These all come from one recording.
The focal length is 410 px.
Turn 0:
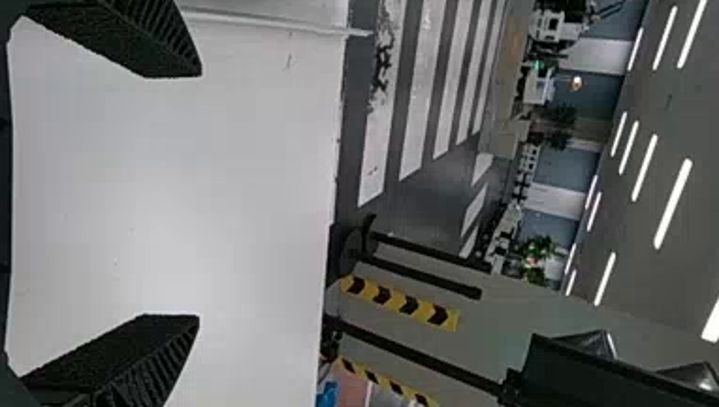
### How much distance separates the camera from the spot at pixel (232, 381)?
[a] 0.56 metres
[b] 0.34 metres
a

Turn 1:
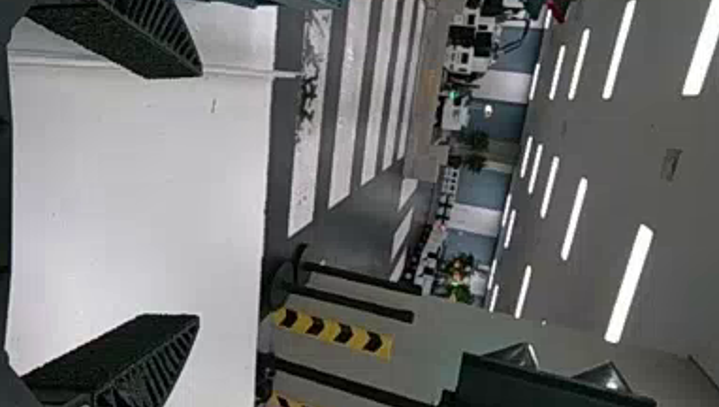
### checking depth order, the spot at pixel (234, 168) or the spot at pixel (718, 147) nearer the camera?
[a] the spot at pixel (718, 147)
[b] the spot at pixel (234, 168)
b

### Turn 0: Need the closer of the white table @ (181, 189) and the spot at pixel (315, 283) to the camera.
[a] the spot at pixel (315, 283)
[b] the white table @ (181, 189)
b

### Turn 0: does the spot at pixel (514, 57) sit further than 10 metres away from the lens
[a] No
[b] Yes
a

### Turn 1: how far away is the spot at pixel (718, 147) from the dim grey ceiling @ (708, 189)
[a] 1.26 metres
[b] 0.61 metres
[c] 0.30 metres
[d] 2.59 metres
c

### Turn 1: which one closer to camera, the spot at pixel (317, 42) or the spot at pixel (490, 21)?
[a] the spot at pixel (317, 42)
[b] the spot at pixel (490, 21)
a

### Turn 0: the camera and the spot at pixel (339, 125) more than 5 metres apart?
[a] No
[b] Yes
a

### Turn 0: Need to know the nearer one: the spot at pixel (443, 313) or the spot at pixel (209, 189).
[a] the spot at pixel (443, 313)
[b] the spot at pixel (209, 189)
b

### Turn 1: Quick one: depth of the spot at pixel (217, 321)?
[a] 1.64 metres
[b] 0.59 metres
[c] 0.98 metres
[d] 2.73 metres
b

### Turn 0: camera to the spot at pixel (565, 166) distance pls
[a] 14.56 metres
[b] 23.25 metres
a

